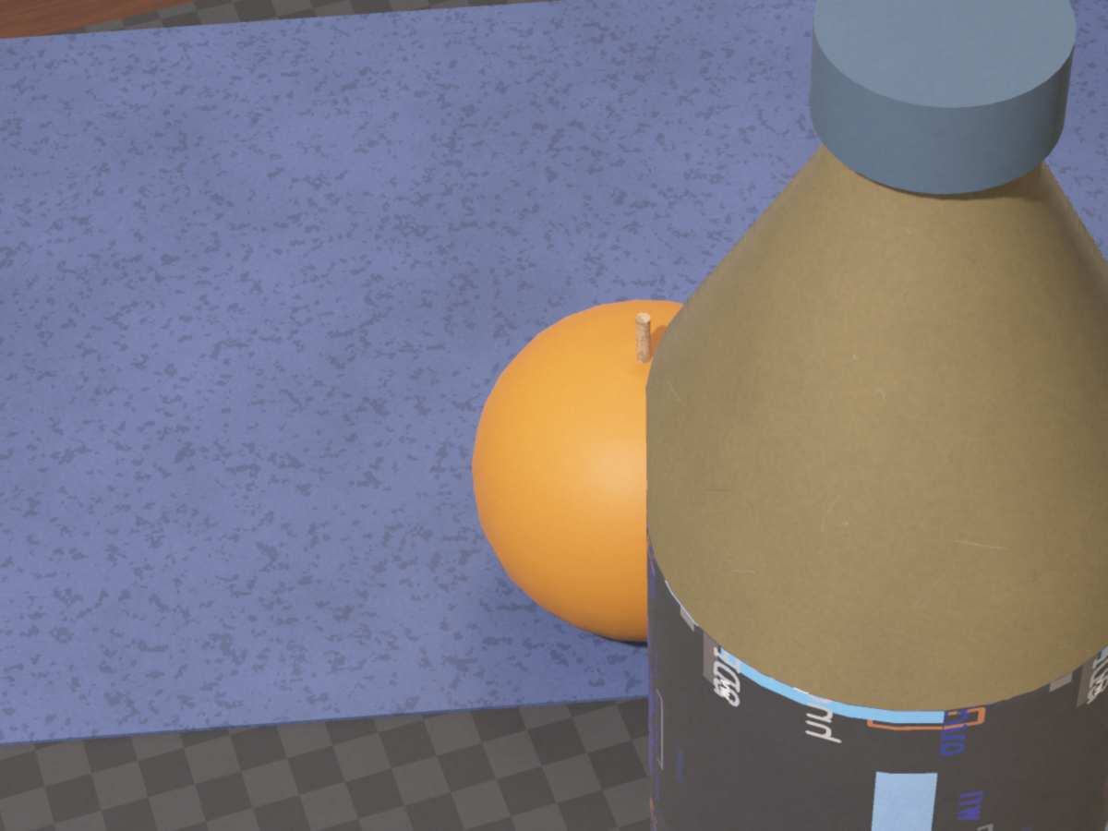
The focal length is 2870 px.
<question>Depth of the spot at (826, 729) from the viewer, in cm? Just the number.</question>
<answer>37.4</answer>
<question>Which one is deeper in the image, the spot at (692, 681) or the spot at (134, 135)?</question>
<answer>spot at (134, 135)</answer>
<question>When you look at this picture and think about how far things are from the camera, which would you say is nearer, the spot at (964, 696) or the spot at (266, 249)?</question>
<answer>spot at (964, 696)</answer>
